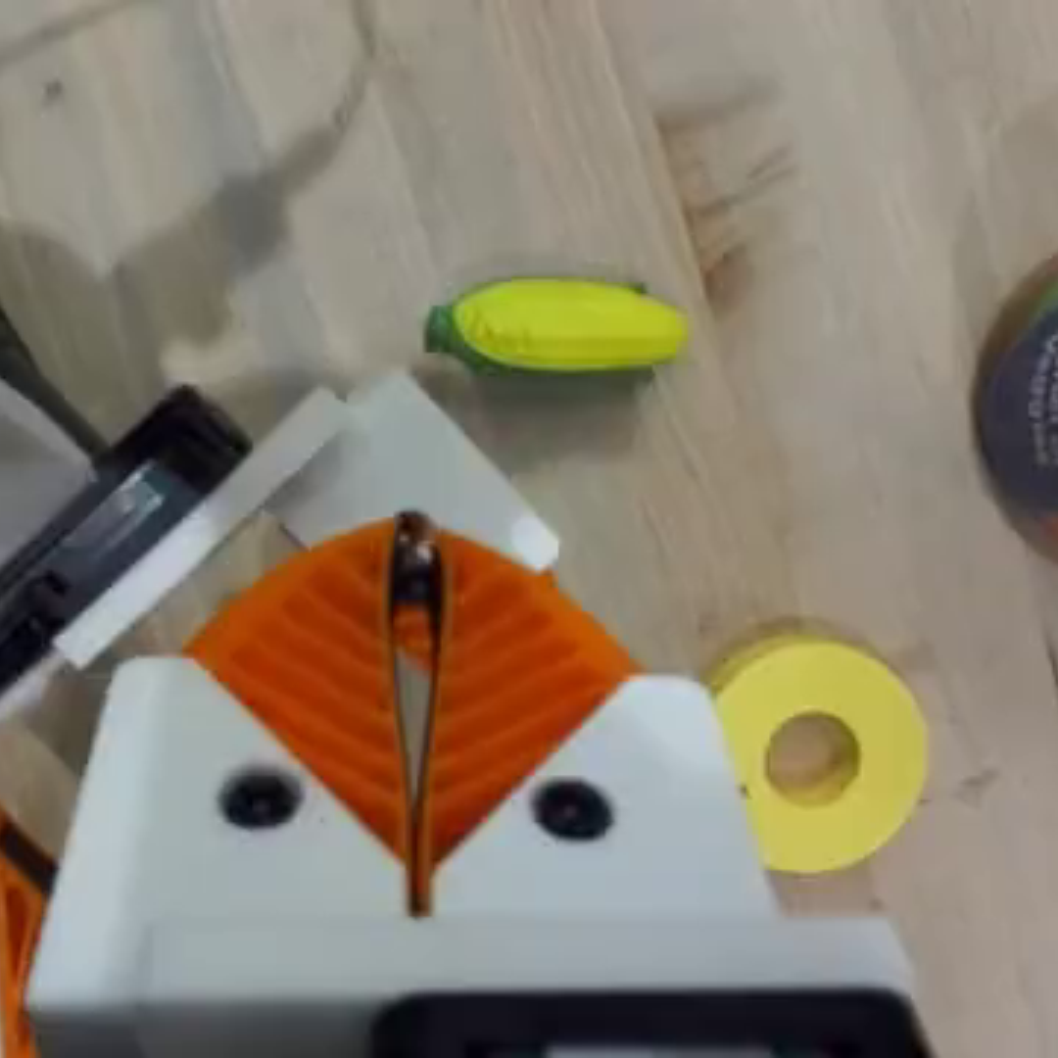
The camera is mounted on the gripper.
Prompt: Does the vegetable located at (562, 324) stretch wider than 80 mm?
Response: No

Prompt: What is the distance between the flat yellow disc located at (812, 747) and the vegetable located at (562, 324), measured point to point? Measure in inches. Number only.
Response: 7.6

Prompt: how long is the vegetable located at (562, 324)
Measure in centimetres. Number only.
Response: 9.1

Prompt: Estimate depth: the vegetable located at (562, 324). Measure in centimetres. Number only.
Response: 36.1

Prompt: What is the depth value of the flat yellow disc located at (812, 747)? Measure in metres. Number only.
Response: 0.412

